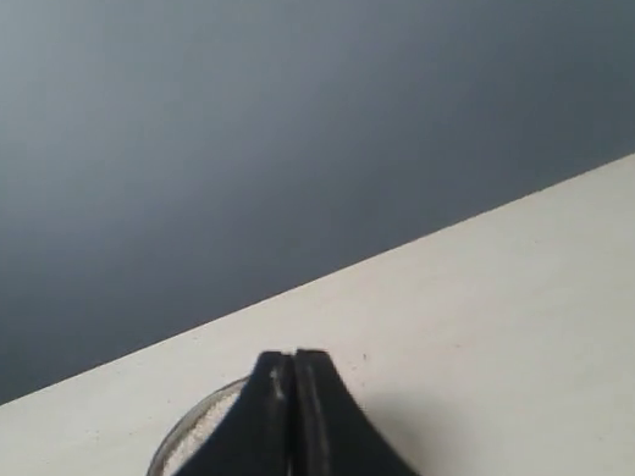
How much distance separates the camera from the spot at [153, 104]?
866 millimeters
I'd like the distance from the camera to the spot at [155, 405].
635 millimeters
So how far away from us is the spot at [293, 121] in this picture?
882 millimeters
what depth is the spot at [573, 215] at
605 millimeters
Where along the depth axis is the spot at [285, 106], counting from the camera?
873 millimeters
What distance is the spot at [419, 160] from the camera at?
913 millimeters
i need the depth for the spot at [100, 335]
1035 millimeters
